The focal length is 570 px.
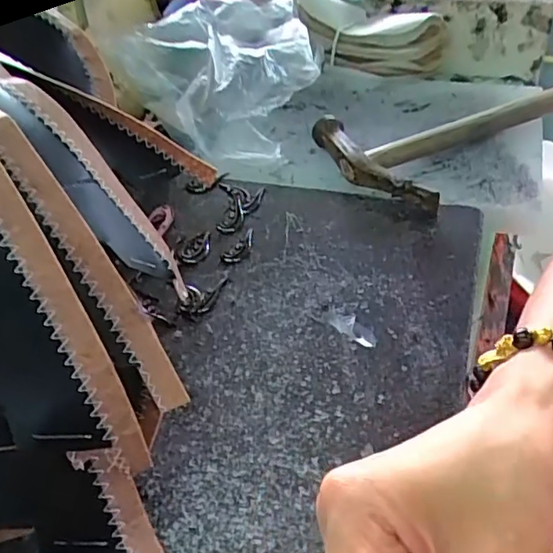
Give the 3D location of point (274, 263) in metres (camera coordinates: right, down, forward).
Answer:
(-0.001, -0.010, 0.423)

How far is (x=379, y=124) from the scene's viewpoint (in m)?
0.55

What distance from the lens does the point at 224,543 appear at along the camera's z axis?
290 millimetres

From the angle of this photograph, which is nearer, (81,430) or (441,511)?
(441,511)

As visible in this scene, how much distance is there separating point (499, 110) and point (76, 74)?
0.36m

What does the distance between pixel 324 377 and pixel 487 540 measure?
19.2cm

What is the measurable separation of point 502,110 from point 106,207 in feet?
1.25

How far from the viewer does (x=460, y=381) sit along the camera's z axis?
0.34m

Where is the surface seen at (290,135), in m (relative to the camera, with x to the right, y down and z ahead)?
(0.014, -0.133, 0.533)

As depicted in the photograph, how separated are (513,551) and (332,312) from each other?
23.2cm

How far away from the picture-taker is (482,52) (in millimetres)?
640

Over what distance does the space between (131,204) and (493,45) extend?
1.618 ft

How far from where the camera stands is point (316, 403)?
1.117ft

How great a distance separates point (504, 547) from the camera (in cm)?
16.3

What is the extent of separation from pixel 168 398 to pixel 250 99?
0.30 meters

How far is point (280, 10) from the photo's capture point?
544 mm

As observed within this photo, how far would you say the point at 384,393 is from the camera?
0.34 metres

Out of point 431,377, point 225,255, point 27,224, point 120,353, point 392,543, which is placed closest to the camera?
point 392,543

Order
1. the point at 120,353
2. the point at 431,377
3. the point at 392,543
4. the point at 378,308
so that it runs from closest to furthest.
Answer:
1. the point at 392,543
2. the point at 120,353
3. the point at 431,377
4. the point at 378,308

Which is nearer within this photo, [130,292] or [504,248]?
[130,292]

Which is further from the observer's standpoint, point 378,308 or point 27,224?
point 378,308

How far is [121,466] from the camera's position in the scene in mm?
276

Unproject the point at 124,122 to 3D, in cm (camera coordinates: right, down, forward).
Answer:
(-9.5, -9.6, 35.4)
